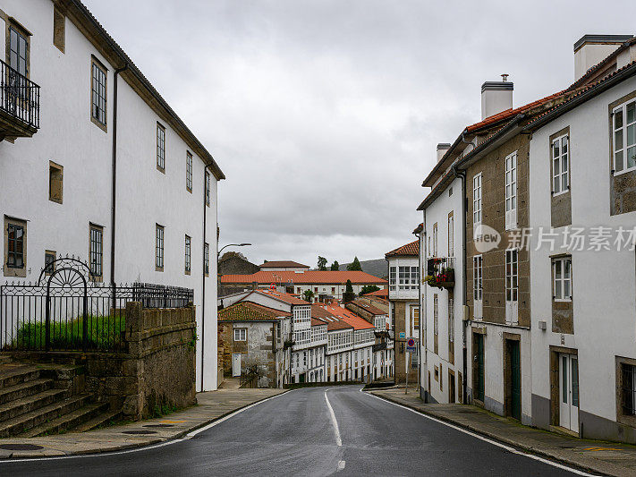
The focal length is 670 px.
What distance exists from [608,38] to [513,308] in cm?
953

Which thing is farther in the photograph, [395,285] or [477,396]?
[395,285]

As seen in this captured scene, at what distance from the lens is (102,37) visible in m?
18.8

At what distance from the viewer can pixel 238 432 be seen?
1491 cm

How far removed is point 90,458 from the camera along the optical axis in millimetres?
9470

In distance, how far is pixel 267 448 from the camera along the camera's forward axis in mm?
11902

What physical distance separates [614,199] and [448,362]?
16512mm

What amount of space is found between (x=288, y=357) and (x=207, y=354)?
1441 inches

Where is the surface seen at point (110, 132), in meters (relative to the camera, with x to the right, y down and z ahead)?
(-6.20, -3.18, 20.10)

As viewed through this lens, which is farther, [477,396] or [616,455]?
[477,396]

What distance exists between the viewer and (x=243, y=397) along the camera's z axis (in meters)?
31.6

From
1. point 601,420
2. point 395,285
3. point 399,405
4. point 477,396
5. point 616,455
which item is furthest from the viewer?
point 395,285

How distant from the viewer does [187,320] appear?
20.3 meters

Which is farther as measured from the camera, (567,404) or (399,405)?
(399,405)

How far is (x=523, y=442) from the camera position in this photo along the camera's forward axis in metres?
13.3

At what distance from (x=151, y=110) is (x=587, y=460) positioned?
62.9ft

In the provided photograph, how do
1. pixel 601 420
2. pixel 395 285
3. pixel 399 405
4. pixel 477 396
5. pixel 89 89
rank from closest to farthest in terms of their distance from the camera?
1. pixel 601 420
2. pixel 89 89
3. pixel 477 396
4. pixel 399 405
5. pixel 395 285

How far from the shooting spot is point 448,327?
94.1ft

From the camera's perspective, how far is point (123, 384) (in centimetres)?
1431

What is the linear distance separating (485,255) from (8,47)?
15.4 metres

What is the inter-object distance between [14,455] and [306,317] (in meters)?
67.6

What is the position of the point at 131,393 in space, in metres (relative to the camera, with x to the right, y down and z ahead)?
(-3.95, 3.29, 14.30)

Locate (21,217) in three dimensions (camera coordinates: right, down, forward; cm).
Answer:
(-643, -45, 1461)
